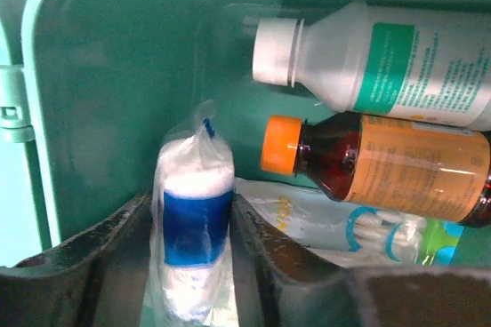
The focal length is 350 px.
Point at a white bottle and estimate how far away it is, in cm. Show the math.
Position in the image: (414, 64)
Edge pixels: (370, 112), (380, 7)
Span in the image = sqrt((380 - 370)^2 + (112 - 7)^2) = 105 px
True span: about 3.9 cm
Distance from the camera = focal length * true span / span in the image = 350 * 3.9 / 105 = 13.0 cm
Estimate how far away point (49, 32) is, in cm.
8.1
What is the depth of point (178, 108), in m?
0.172
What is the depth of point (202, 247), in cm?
13.6
